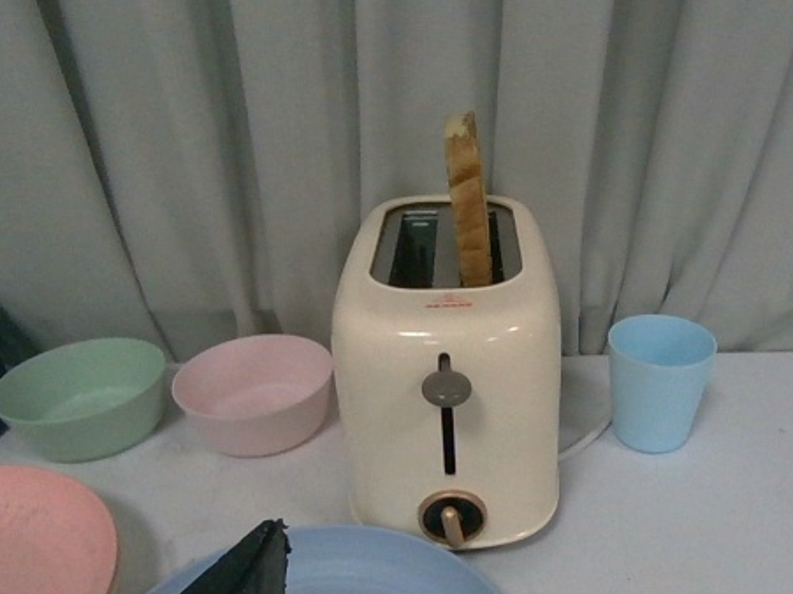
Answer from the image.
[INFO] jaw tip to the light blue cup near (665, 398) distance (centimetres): 40
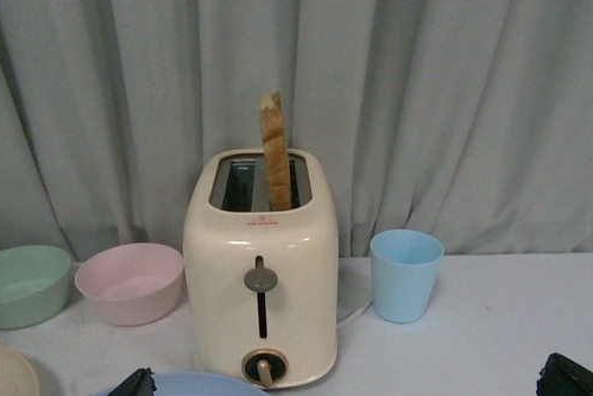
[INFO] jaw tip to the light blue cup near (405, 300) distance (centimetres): 42
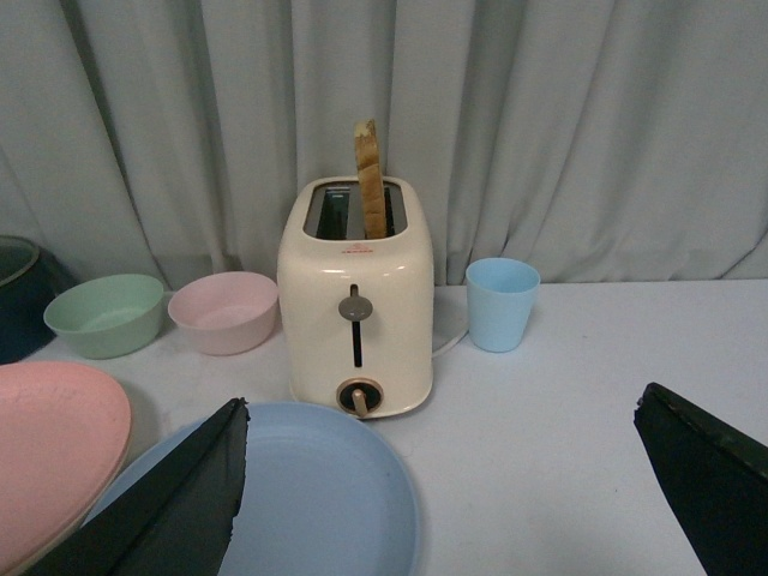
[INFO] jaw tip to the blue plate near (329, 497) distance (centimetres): 30
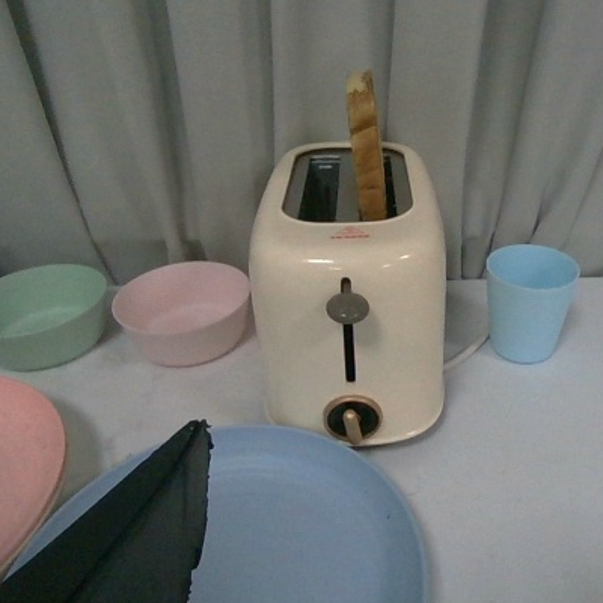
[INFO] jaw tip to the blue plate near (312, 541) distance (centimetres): 30
